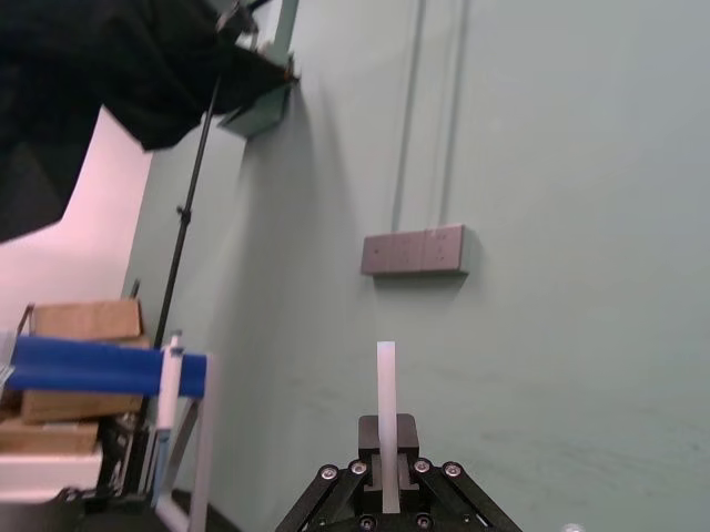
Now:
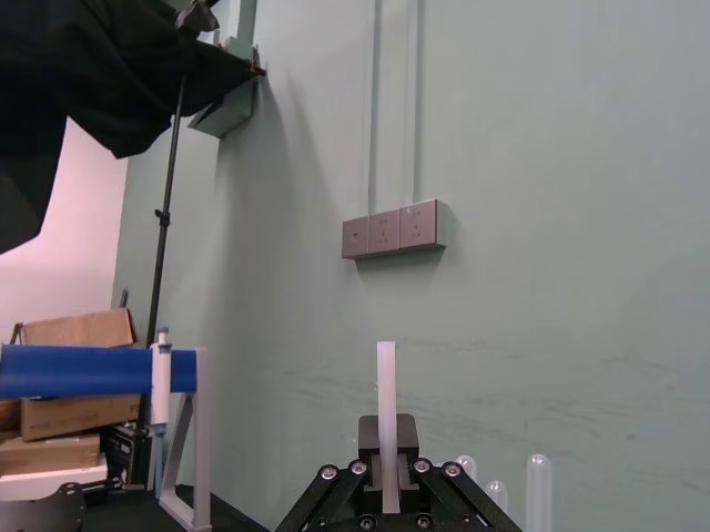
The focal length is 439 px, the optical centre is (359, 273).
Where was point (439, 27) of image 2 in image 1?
[481, 51]
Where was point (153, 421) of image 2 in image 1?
[158, 425]
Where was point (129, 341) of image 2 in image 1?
[136, 333]
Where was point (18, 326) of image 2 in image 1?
[29, 308]
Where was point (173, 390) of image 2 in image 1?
[180, 395]
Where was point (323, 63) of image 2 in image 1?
[358, 76]
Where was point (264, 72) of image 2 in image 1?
[298, 79]
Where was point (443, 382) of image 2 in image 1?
[454, 412]
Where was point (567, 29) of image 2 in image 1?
[614, 65]
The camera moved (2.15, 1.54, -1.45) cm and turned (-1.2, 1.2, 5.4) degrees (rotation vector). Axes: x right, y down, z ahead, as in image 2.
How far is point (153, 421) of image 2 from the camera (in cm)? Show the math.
In image 1: (158, 425)
Lens distortion: small
With the camera's turn undone = (158, 425) rotated by (1.2, -1.2, -5.4) degrees = (163, 435)
Parallax in y = 435 - 421 = 14 px
Pixels from centre = 435 - 273 = 162 px
Depth = (focal length * move down - pixels from centre * move ahead) / parallax = (439 * 1.54 - 162 * (-1.45)) / 14 = (676.06 - (-234.9)) / 14 = 910.96 / 14 = 65.1 cm
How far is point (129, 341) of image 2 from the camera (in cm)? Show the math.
In image 1: (136, 333)
Lens distortion: small
With the camera's turn undone = (136, 333) rotated by (1.2, -1.2, -5.4) degrees = (131, 346)
Parallax in y = 346 - 341 = 5 px, too small to triangulate
Estimated depth ~ 179.0 cm
